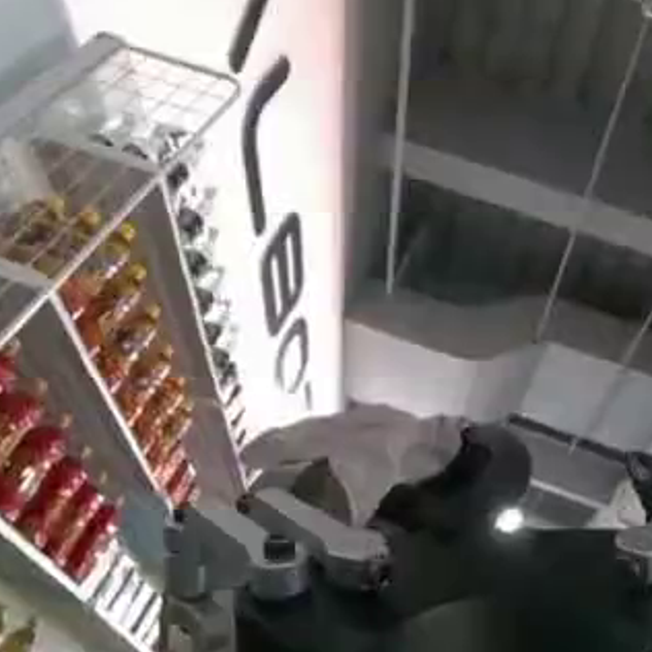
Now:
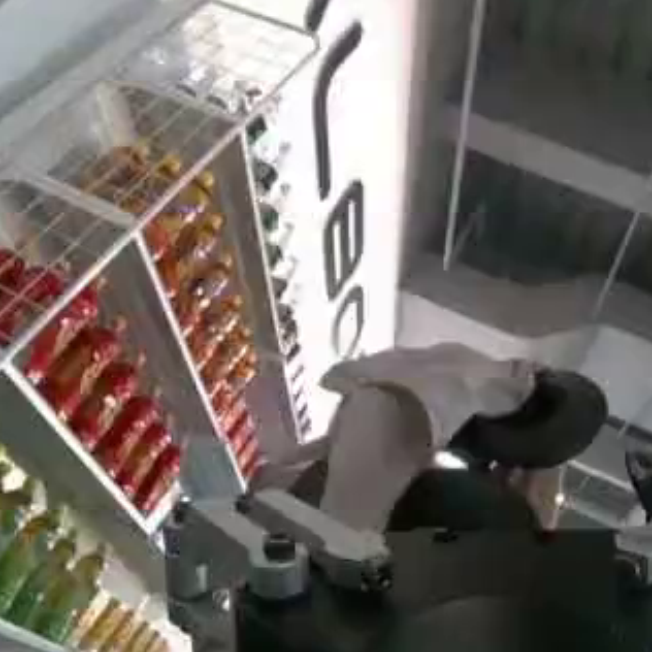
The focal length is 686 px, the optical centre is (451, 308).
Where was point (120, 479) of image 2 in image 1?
[48, 548]
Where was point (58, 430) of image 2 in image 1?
out of view
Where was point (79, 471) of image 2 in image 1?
[0, 546]
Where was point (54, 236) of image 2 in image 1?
out of view
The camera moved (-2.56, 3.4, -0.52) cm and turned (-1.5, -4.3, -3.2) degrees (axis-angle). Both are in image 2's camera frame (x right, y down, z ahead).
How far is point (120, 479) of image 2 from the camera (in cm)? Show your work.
In image 1: (48, 548)
Lens distortion: small
With the camera's turn undone = (48, 548) rotated by (1.5, 4.3, 3.2) degrees = (106, 499)
Shift in y = 499 - 479 = 20 px
Pixels from centre = 499 - 308 = 191 px
Depth = (focal length × move down - pixels from centre × move ahead) / shift = (686 × 3.4 - 191 × (-0.52)) / 20 = (2332.4 - (-99.32)) / 20 = 2431.72 / 20 = 121.6 cm
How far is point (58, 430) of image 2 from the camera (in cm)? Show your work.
In image 1: out of view, so can't triangulate
Estimated depth ≈ 97.5 cm
